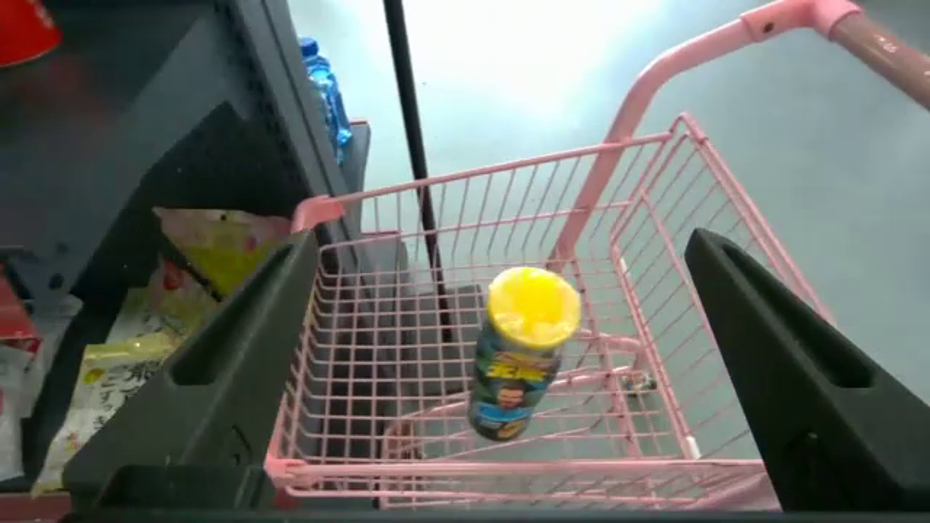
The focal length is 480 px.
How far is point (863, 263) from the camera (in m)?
1.376
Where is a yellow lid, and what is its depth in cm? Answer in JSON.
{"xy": [534, 302], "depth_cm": 34.4}
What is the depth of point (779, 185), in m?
1.606
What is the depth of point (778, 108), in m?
1.894
